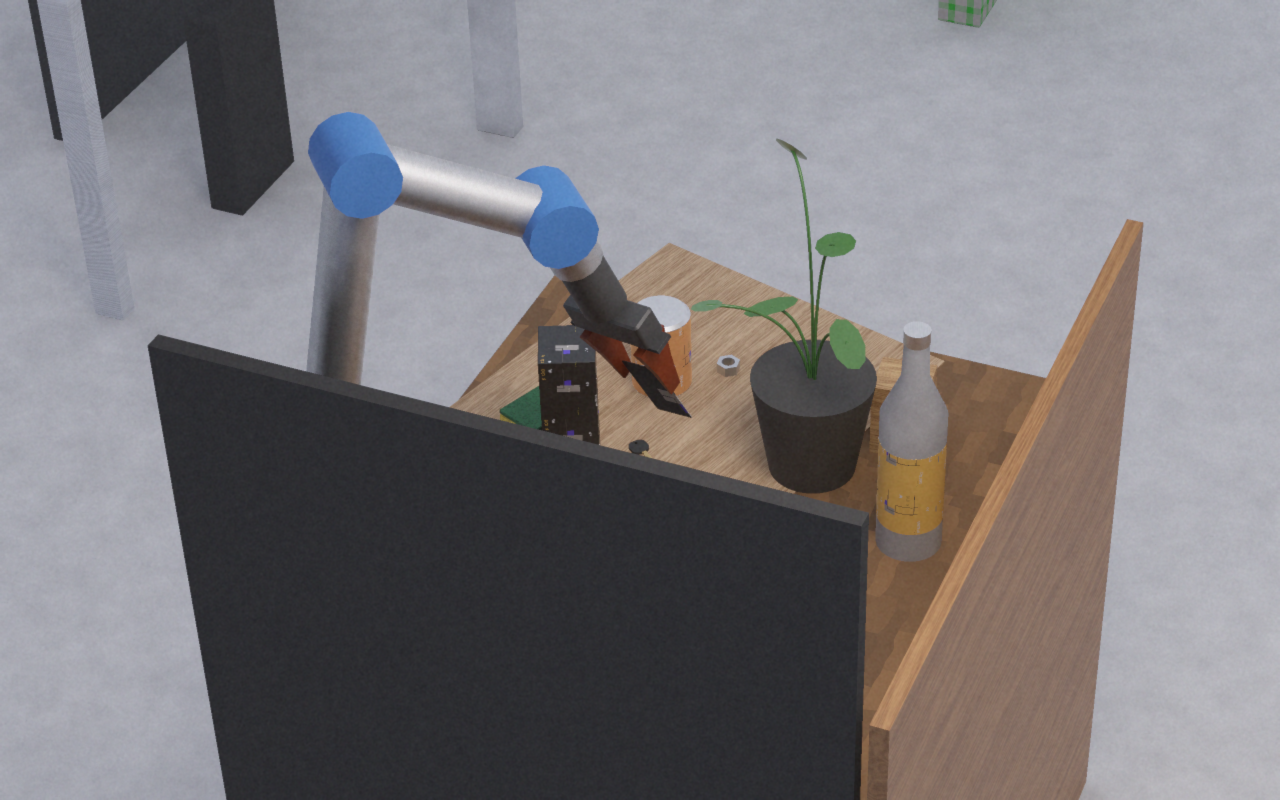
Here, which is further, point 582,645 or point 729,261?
point 729,261

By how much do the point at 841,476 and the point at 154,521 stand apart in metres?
1.458

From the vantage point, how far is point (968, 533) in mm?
2783

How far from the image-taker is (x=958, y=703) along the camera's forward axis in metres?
2.838

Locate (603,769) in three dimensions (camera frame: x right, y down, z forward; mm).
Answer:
(-37, 372, 2766)

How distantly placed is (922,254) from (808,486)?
163.9 cm

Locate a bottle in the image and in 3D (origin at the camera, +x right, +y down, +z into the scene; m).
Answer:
(912,456), at (0.301, 0.062, 3.030)

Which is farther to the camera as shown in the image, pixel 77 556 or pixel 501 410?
pixel 77 556

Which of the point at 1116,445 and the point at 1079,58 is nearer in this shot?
the point at 1116,445

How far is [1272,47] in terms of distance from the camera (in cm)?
529.6

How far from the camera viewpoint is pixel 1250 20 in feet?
17.646

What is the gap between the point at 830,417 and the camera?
3.125 m

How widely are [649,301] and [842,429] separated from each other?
13.11 inches

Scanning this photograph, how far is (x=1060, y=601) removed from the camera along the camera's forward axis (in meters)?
3.267

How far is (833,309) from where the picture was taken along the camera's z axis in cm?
466.5

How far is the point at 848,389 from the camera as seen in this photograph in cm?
316.0

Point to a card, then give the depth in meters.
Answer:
[656, 390], 2.978 meters

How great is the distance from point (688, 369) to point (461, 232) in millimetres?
1585

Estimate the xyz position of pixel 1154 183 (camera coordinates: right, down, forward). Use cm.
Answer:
(92.6, -39.0, 493.9)
